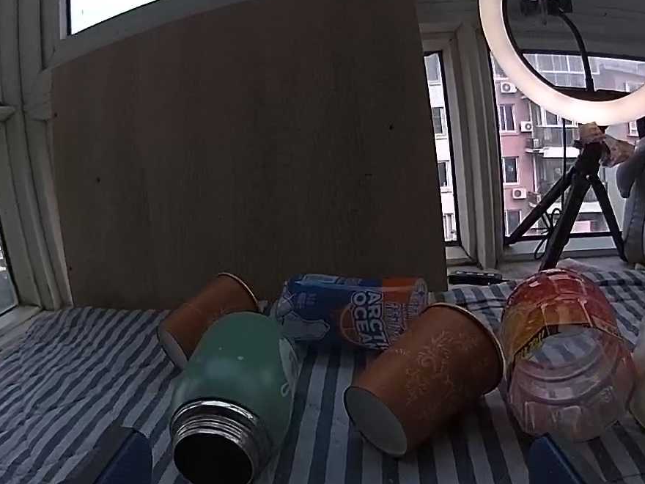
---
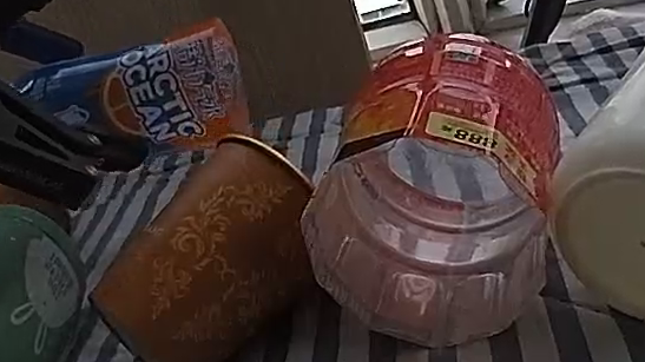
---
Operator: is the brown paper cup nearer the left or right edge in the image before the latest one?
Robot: right
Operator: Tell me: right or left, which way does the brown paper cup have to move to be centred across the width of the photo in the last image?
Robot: right
